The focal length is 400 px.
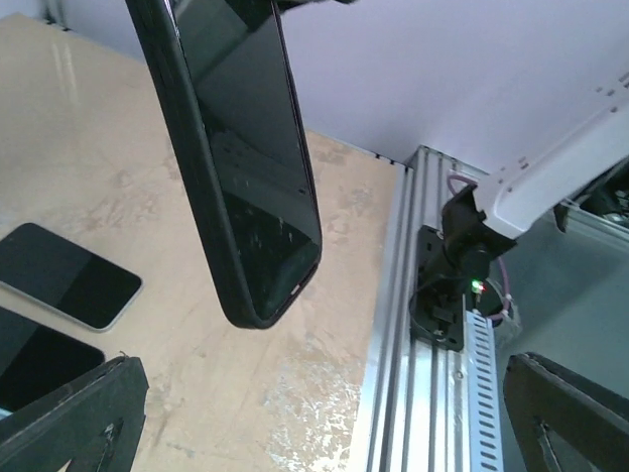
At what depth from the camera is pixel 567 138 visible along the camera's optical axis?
358 millimetres

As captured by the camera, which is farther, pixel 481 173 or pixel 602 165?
pixel 481 173

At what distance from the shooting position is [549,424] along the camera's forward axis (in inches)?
3.02

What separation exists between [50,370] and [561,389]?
1.311 feet

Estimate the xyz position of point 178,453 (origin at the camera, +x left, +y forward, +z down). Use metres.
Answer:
(0.118, 0.341, 0.190)

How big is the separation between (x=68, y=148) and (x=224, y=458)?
43.1 centimetres

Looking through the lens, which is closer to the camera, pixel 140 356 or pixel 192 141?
pixel 192 141

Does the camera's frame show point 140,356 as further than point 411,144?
No

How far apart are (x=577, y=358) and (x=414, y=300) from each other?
0.257 meters

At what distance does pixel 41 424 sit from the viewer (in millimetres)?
64

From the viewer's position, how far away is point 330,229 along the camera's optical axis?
56.3 cm

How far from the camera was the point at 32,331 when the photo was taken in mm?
360

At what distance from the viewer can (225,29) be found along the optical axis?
0.121 metres

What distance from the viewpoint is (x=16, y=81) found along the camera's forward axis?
566mm

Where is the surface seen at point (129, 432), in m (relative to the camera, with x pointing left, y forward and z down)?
(0.042, 0.089, 0.044)

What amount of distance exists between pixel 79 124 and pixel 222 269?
54.7 centimetres

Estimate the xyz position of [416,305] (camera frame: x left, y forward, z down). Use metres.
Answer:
(-0.133, 0.508, 0.089)

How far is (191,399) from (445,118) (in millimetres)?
621

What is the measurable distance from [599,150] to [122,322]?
0.478 metres

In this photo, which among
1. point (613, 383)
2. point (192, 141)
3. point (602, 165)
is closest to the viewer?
point (192, 141)

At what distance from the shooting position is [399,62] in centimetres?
65.9

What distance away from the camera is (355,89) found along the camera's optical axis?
709 millimetres

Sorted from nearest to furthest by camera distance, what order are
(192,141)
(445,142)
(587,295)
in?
(192,141)
(587,295)
(445,142)
